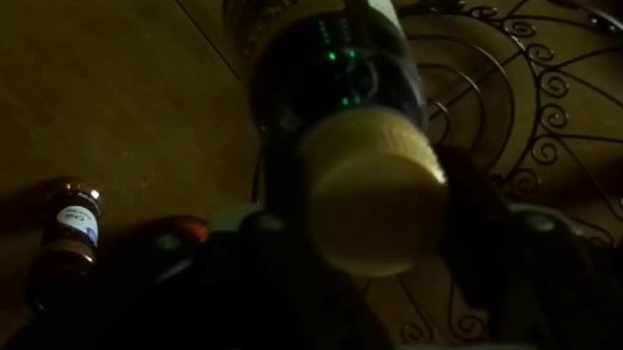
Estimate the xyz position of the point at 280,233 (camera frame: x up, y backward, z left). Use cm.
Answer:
(-1.0, -12.5, 0.6)

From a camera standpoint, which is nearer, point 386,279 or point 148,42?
point 148,42

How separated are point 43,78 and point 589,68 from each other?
427 millimetres

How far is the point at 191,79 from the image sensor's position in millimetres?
541

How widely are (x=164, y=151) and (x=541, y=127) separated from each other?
31.7cm

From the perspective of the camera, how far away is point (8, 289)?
609 mm

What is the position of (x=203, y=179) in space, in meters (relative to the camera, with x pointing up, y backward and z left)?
(-0.004, -0.591, 0.092)

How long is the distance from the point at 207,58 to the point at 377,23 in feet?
1.189

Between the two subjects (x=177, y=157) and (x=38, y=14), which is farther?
(x=177, y=157)

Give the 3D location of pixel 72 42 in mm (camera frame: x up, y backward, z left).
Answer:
(100, -505, 179)

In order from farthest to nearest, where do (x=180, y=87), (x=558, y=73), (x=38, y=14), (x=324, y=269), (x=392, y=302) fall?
(x=392, y=302) → (x=558, y=73) → (x=180, y=87) → (x=38, y=14) → (x=324, y=269)

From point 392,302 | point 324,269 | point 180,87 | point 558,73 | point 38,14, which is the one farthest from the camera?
point 392,302

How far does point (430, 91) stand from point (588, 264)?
0.477 meters

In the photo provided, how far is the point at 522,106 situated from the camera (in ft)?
1.982

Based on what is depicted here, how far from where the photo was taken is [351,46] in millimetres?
179

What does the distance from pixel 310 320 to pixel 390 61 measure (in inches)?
3.88

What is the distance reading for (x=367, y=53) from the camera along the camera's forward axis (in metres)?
0.177

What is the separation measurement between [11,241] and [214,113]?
0.690ft

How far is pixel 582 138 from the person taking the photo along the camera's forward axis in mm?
618

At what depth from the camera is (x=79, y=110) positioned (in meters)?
0.534

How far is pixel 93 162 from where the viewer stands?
560 millimetres

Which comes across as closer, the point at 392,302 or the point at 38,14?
the point at 38,14

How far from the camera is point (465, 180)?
15.4 centimetres
